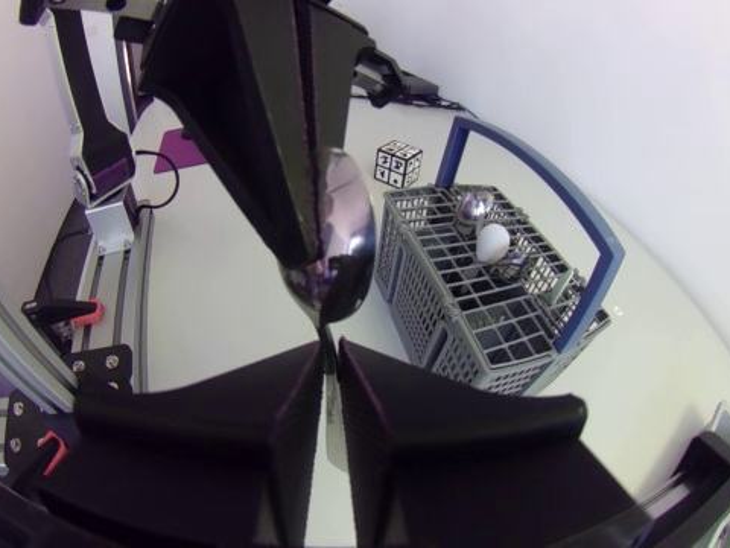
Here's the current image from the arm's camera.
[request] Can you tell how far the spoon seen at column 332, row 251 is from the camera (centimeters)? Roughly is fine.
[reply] 8 centimeters.
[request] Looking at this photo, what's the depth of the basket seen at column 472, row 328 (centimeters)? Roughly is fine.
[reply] 24 centimeters.
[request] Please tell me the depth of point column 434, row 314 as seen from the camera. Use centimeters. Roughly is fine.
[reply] 28 centimeters.
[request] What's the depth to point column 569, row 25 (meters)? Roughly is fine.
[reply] 0.55 meters.
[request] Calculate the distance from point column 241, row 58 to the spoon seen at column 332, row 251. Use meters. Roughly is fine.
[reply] 0.05 meters.
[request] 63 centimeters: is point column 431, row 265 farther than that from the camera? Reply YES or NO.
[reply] NO.
